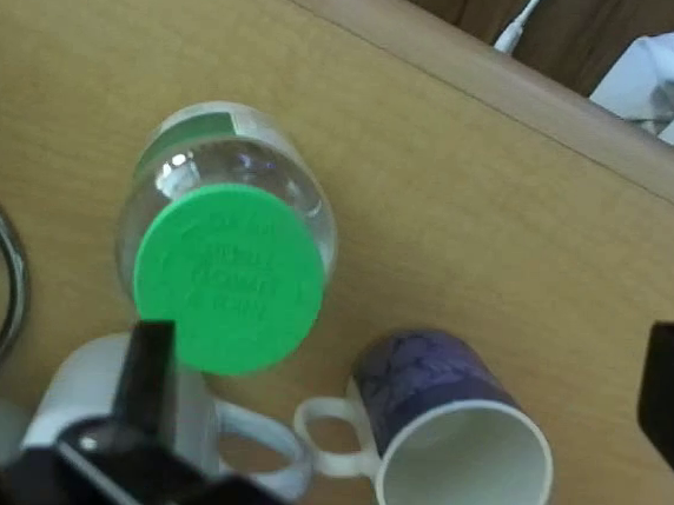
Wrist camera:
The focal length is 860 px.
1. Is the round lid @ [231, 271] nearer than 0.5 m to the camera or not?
Yes.
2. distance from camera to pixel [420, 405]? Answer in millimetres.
Along the camera's viewing axis, pixel [420, 405] is 375 mm out.
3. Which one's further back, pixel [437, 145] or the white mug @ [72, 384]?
Comparing the white mug @ [72, 384] and pixel [437, 145], the more distant object is pixel [437, 145].
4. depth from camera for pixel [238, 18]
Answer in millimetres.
Pixel [238, 18] sits 397 mm from the camera.
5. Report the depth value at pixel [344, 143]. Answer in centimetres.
The camera is separated from pixel [344, 143] by 42.4 cm.
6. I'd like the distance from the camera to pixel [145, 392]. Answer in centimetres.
From where the picture was taken, pixel [145, 392] is about 12.6 cm away.
